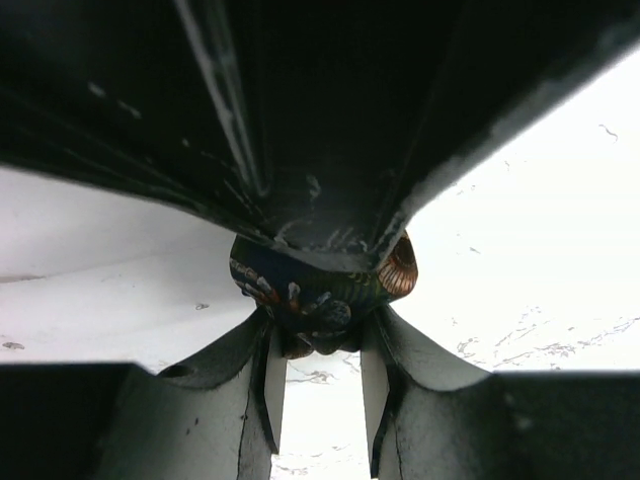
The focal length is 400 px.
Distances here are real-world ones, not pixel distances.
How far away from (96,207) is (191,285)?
43 millimetres

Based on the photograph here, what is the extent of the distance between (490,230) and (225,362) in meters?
0.117

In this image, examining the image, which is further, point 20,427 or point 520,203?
point 520,203

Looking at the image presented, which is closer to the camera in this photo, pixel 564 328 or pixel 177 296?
pixel 177 296

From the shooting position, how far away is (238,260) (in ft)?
0.354

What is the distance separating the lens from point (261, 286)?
108 mm

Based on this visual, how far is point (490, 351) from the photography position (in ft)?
0.626

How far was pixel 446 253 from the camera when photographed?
0.517 ft

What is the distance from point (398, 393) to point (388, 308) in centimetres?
5.0

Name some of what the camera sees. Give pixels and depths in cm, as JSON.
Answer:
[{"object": "small roll", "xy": [317, 296], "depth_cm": 10.6}]

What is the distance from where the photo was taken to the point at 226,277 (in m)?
0.155

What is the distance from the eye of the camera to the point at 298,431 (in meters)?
0.210

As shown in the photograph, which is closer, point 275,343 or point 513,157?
point 275,343

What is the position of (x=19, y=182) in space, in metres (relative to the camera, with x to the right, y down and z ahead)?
(-0.096, -0.018, 0.128)

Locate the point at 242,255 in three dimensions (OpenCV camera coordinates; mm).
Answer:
(-21, 4, 107)

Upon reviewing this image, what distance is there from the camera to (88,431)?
32mm

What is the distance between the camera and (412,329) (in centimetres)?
9.8

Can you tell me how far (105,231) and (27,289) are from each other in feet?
0.136
